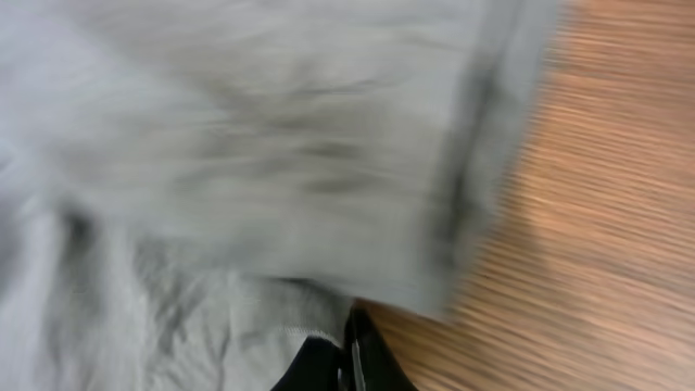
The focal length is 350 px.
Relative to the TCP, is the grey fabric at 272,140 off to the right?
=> No.
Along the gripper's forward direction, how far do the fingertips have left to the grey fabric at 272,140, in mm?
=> That'd be 70 mm.
